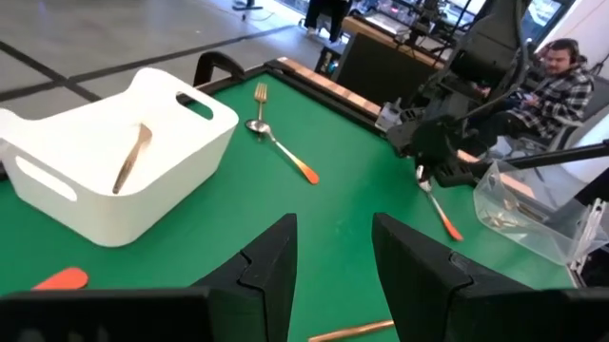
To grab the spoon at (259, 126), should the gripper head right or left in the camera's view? left
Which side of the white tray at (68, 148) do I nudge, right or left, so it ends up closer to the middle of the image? left
